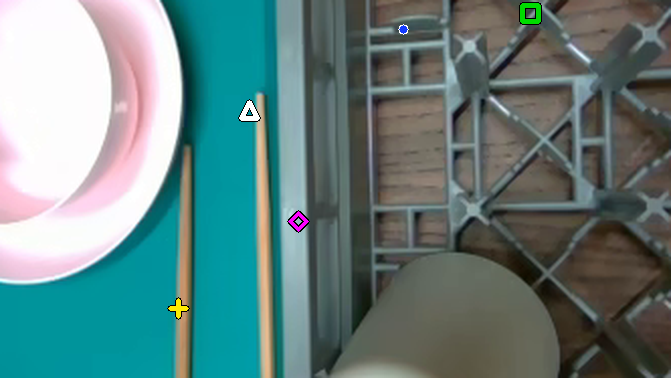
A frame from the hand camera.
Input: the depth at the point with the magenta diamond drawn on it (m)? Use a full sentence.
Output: The camera is separated from the point with the magenta diamond drawn on it by 0.210 m.
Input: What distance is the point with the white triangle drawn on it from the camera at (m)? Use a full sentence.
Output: The range from the camera to the point with the white triangle drawn on it is 0.317 m.
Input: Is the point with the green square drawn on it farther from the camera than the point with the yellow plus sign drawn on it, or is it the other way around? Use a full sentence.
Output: Comparing how far the point with the green square drawn on it and the point with the yellow plus sign drawn on it are from the camera, the farther is the point with the yellow plus sign drawn on it.
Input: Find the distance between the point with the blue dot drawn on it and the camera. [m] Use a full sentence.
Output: The camera sees the point with the blue dot drawn on it at a depth of 0.284 m.
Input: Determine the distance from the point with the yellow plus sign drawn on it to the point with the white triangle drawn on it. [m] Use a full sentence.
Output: The real-world distance between the point with the yellow plus sign drawn on it and the point with the white triangle drawn on it is approximately 0.103 m.
